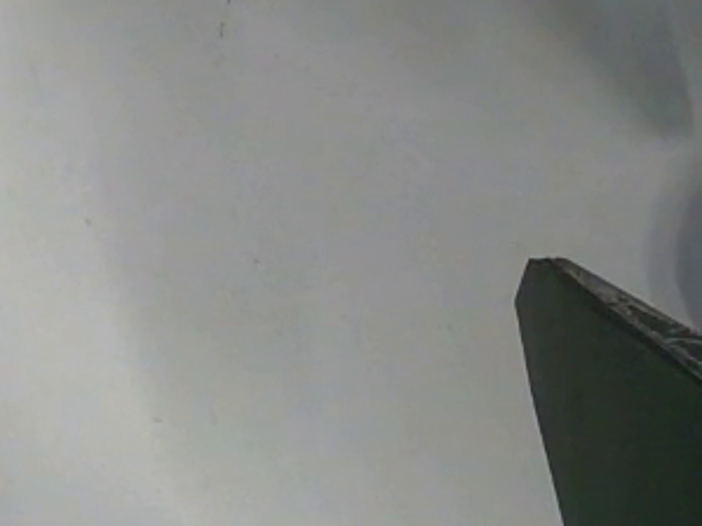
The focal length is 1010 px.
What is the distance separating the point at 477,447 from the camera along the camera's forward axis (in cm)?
36.3

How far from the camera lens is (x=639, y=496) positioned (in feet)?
0.365

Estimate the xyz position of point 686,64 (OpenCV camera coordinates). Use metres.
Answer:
(0.113, -0.068, 0.353)

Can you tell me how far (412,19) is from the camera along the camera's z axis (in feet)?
1.122

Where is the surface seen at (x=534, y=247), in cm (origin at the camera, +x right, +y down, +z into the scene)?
(6.1, -0.6, 35.6)

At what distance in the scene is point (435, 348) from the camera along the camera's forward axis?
0.357 m

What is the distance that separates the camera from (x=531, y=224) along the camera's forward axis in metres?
0.355

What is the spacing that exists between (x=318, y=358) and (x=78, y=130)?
11.3cm

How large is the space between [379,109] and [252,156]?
0.046 metres

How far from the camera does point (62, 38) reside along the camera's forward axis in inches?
13.04

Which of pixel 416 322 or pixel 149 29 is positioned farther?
pixel 416 322

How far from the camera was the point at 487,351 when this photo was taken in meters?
0.359

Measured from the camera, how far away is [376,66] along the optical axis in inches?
13.50

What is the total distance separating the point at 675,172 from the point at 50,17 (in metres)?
0.220

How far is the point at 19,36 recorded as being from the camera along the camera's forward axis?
33.0 cm

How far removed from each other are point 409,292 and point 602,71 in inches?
3.93

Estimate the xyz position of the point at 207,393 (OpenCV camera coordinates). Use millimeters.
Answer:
(-50, 44, 351)

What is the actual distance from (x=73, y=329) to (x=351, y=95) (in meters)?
0.125

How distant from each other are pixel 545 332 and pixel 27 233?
0.788 feet
